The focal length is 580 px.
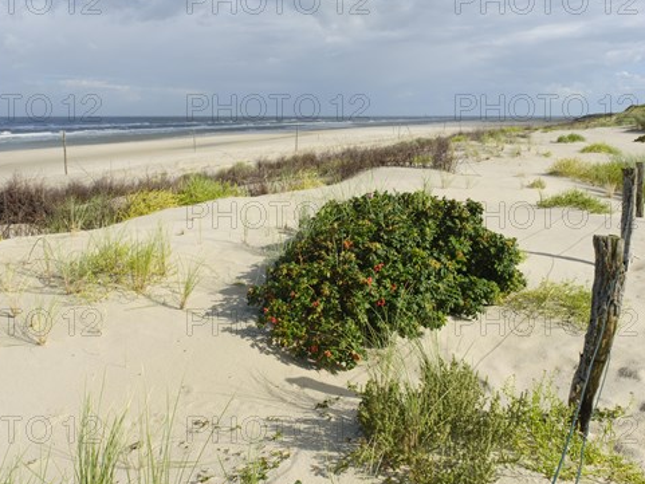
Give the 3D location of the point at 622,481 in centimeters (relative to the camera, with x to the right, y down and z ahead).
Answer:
(175, 140, 336)

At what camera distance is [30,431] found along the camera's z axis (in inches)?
150

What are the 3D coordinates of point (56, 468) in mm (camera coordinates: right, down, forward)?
(-1568, 1338, 3378)

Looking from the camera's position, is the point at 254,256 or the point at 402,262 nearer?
the point at 402,262

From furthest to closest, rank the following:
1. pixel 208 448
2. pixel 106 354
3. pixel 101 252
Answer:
pixel 101 252
pixel 106 354
pixel 208 448

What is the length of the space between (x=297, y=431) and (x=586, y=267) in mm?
5570

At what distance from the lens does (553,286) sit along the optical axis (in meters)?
6.58

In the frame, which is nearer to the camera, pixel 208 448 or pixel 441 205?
pixel 208 448

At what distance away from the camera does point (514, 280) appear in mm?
6222

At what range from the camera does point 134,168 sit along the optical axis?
2066 cm

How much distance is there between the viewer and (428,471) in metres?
3.21

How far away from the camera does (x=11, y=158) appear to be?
24.9 m

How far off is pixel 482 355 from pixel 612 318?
66.4 inches

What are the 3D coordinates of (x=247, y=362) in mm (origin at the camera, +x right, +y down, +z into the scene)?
(-615, 988, 4706)

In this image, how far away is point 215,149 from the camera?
30.2 metres

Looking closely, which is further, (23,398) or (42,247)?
(42,247)

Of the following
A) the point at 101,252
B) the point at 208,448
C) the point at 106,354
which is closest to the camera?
the point at 208,448

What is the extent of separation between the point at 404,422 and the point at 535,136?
113 feet

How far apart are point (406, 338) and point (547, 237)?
16.9 ft

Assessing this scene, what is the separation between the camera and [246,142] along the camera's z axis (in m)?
35.3

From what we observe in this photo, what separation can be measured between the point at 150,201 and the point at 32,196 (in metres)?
2.04

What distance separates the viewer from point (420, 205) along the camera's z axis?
675 centimetres

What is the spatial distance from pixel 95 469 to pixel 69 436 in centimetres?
122
